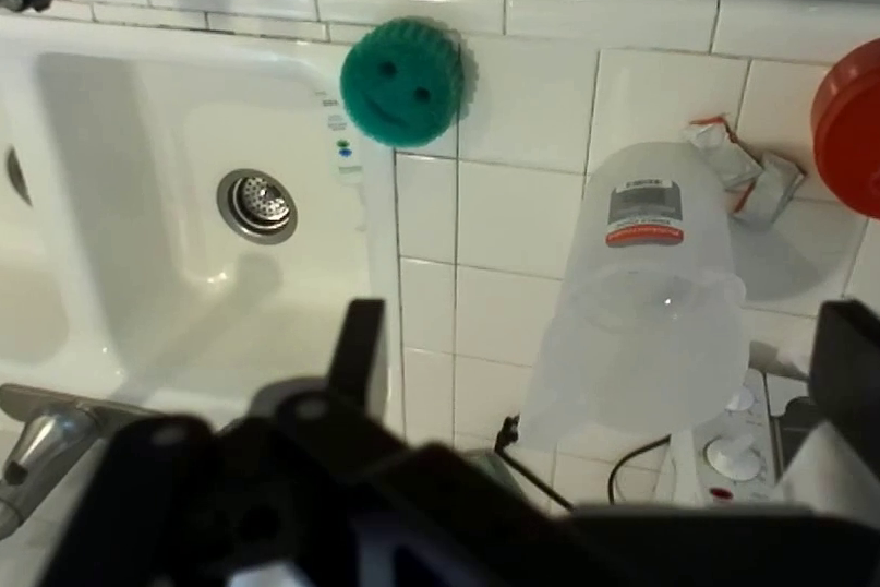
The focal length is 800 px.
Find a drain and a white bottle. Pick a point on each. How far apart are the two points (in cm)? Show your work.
Drain: at (255, 199), depth: about 105.0 cm
White bottle: at (642, 351), depth: about 58.7 cm
Offset across the image: about 42.2 cm
Depth offset = 105.0 - 58.7 = 46.3 cm
Straight-line distance = sqrt(offset across the image^2 + depth offset^2) = sqrt(42.2^2 + 46.3^2) = 62.6 cm
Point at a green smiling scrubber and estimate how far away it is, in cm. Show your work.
Location: (400, 73)
Opposite edges: (401, 19), (401, 145)
Span in the image = 145 - 19 = 126 px
True span: about 10.0 cm
Depth = focal length * true span / span in the image = 800 * 10.0 / 126 = 63.5 cm
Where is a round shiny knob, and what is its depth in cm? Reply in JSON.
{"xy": [730, 453], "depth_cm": 60.5}
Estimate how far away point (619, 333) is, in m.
0.599
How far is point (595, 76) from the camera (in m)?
0.629
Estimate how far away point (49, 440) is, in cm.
75.4
